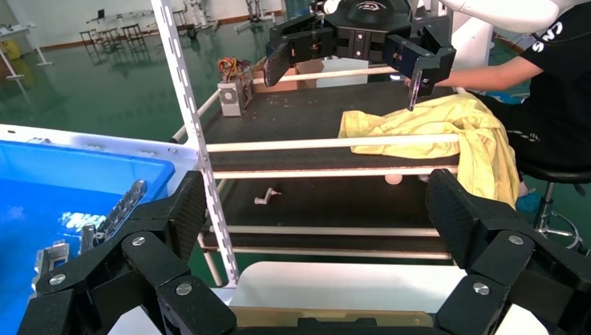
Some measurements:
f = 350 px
depth to the yellow cloth seen at 436,127: 1.052 meters
depth to pixel 367,309: 0.699 meters
depth to pixel 460,104: 1.092 meters
depth to pixel 333,135: 1.283 meters
depth to pixel 423,157: 1.090 meters
depth to pixel 346,267: 0.783 meters
